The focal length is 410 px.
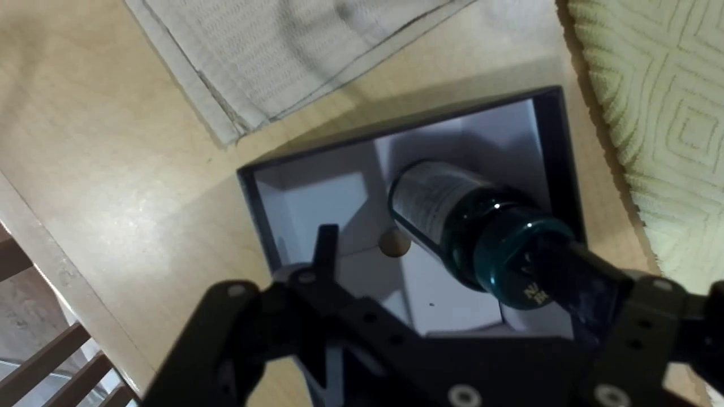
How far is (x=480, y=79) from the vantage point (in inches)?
10.05

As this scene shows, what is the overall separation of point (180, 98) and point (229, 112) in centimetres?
2.9

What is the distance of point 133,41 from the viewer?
0.753 feet

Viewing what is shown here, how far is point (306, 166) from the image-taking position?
9.63 inches

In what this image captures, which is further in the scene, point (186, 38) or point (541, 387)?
point (186, 38)

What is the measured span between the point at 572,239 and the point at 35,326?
128.4 cm

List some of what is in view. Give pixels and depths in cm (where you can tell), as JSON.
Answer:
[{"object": "cap", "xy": [506, 255], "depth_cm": 15.2}, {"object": "yellow-green mat", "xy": [679, 142], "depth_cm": 26.8}, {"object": "bottle", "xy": [447, 211]}]

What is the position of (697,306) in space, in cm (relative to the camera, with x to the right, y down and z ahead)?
(8.9, 2.7, 11.1)

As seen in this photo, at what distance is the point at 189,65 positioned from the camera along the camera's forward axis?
232 mm

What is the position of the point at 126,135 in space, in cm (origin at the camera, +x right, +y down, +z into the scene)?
(-13.7, -4.0, 23.9)

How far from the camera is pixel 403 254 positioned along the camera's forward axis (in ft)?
0.859

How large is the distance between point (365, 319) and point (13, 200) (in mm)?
252

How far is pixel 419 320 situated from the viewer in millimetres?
273

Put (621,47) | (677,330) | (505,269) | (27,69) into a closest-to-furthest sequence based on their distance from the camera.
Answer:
(677,330) → (505,269) → (27,69) → (621,47)

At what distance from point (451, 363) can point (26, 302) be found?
1274mm

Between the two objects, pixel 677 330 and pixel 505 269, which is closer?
pixel 677 330

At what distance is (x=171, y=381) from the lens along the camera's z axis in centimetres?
8.1

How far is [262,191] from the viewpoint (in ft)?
0.793
